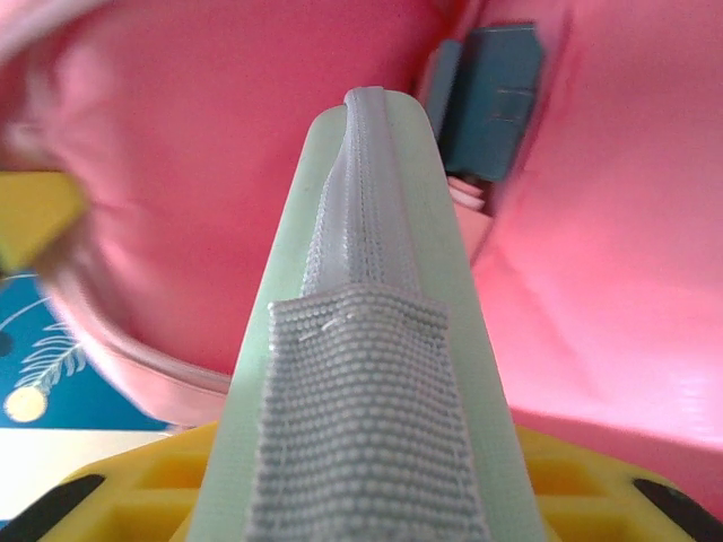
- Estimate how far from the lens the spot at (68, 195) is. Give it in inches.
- About 6.7 inches.
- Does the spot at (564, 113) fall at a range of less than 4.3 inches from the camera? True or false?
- False.
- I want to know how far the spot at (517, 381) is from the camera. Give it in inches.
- About 11.5 inches.
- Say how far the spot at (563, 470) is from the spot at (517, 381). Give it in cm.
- About 23.7 centimetres.
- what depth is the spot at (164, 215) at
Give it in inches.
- About 7.3 inches.
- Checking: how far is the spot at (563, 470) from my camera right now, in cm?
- About 7.0 centimetres.
